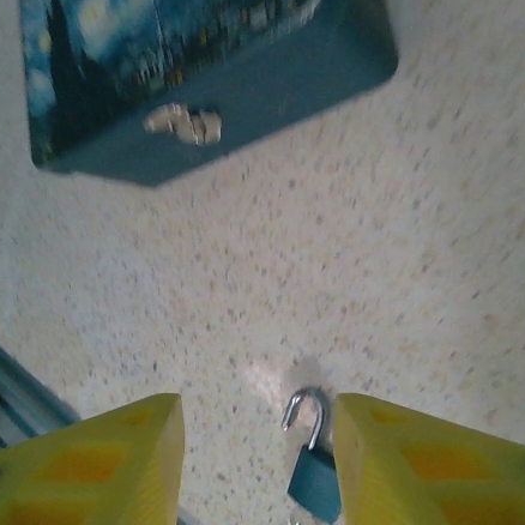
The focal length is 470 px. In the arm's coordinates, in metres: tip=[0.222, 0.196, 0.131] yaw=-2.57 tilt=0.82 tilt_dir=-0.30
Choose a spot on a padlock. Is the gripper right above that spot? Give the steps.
Padlock: at (314, 489)
Where the gripper would land: (426, 357)
Gap right in the image ≈ -0.049 m
Gap up in the image ≈ -0.059 m
Image right, in the arm's axes = (cos(yaw), sin(yaw)) = (cos(-2.57), sin(-2.57)) = (-0.841, -0.541)
Image up, in the arm's axes = (-sin(yaw), cos(yaw)) = (0.541, -0.841)
Move = gap right × image right + gap up × image up = -0.049 × (-0.841, -0.541) + (-0.059) × (0.541, -0.841) = (0.009, 0.076) m
Goal = tip + move = (0.222, 0.196) + (0.009, 0.076) = (0.231, 0.272) m
Distance to move = √(0.009² + 0.076²) = 0.077 m
Lined up (within 0.02 m)? 0.077 ≥ 0.02, so no
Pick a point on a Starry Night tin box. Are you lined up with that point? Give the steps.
Starry Night tin box: at (170, 58)
Where the gripper would land: (426, 357)
Gap right in the image ≈ -0.069 m
Gap up in the image ≈ 0.118 m
Image right, in the arm's axes = (cos(yaw), sin(yaw)) = (cos(-2.57), sin(-2.57)) = (-0.841, -0.541)
Image up, in the arm's axes = (-sin(yaw), cos(yaw)) = (0.541, -0.841)
Move = gap right × image right + gap up × image up = -0.069 × (-0.841, -0.541) + 0.118 × (0.541, -0.841) = (0.122, -0.062) m
Goal = tip + move = (0.222, 0.196) + (0.122, -0.062) = (0.344, 0.134) m
Distance to move = √(0.122² + (-0.062)²) = 0.137 m
Lined up (within 0.02 m)? 0.137 ≥ 0.02, so no
